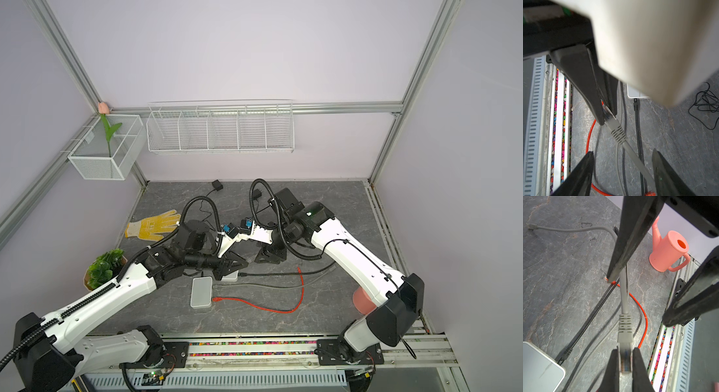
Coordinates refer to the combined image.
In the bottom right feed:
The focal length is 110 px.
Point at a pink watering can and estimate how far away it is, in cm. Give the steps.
Pixel: (668, 252)
Edges: (652, 243), (688, 246)
Span in pixels = √((688 − 652)² + (246 − 243)²) = 36 px
True span ≈ 13.0 cm
Distance = focal length × true span ÷ span in pixels = 110 × 13.0 ÷ 36 = 39.7 cm
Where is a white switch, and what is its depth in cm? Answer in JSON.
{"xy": [524, 367], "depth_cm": 19.6}
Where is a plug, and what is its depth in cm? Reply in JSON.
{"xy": [624, 331], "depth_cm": 9.1}
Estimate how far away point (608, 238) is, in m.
0.43
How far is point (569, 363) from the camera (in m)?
0.24
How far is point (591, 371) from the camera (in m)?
0.25
